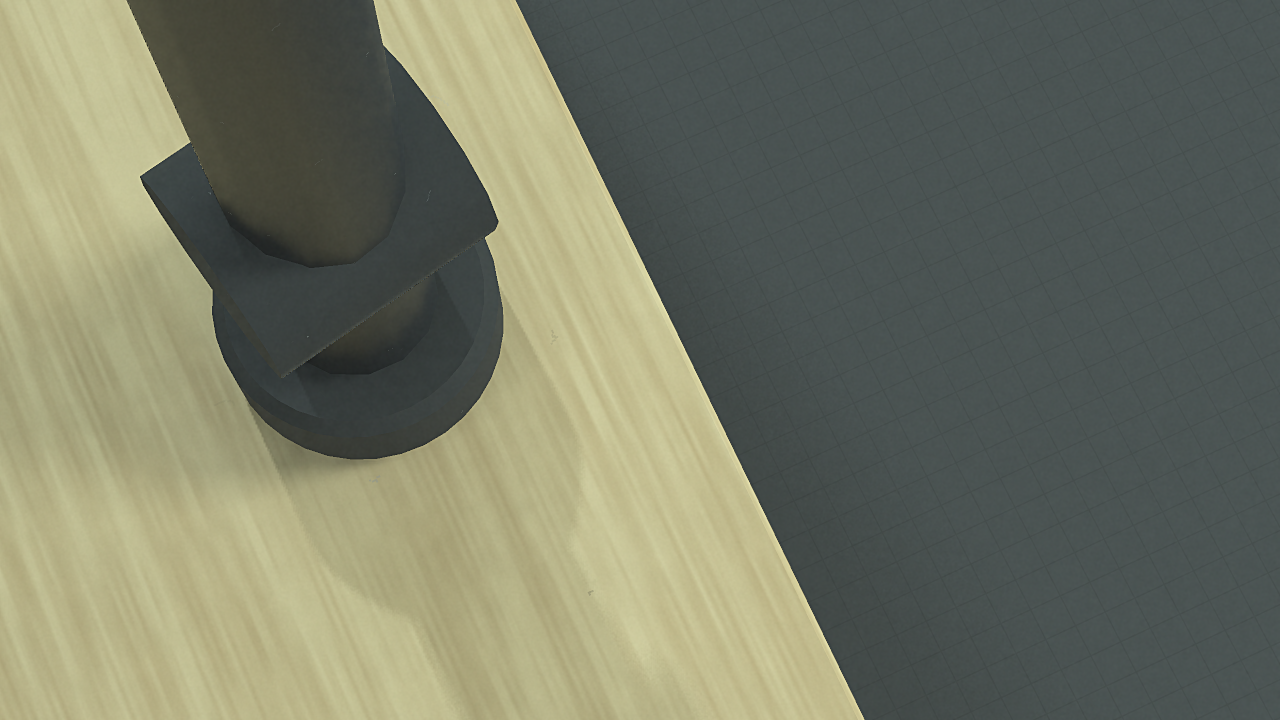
sensor-to-pixel (386, 24) distance (cm): 85.6
estimated depth of pixel (135, 193) (cm): 84.0
camera-to-pixel (214, 345) distance (cm): 82.6
Euclidean distance pixel (827, 23) to pixel (135, 193) (cm): 97.7
which nearer pixel (827, 23) or pixel (430, 361): pixel (430, 361)
farther object (pixel (1087, 564) | pixel (247, 244)): pixel (1087, 564)
measured distance pixel (214, 345) to pixel (386, 24) (cm): 11.9
